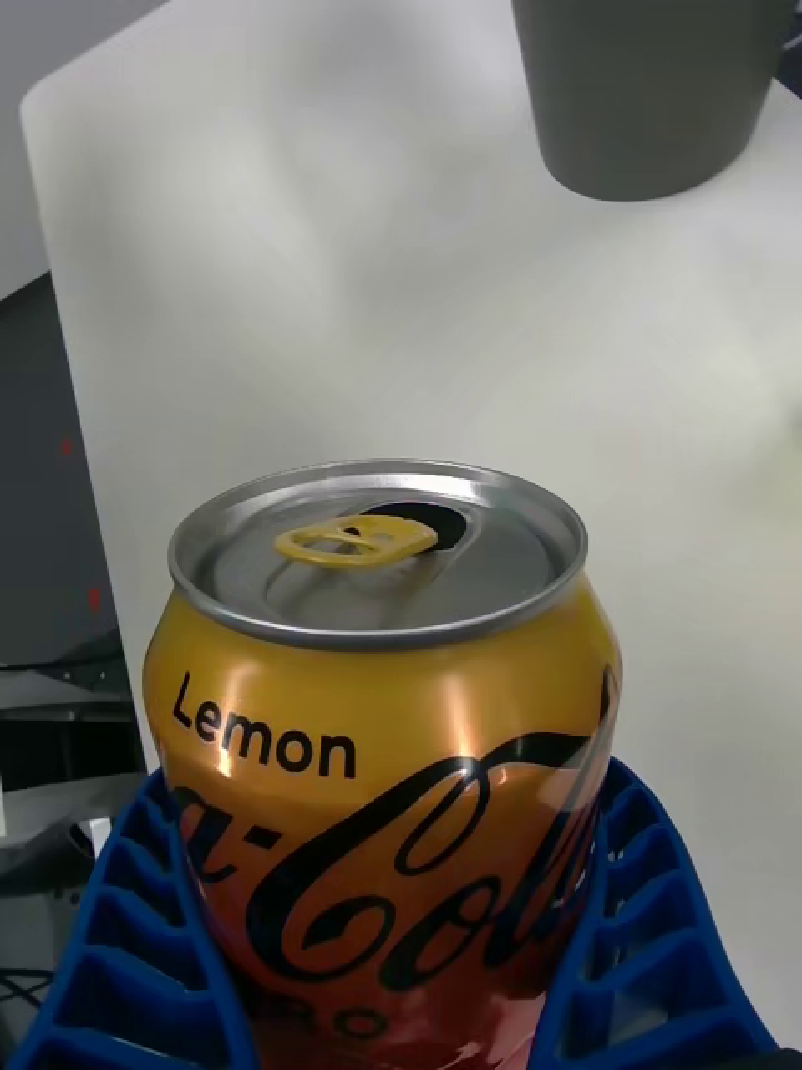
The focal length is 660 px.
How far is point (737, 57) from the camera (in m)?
0.392
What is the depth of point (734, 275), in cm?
44.6
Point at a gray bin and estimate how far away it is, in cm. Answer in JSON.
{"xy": [654, 101], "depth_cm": 41.1}
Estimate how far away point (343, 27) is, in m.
0.686
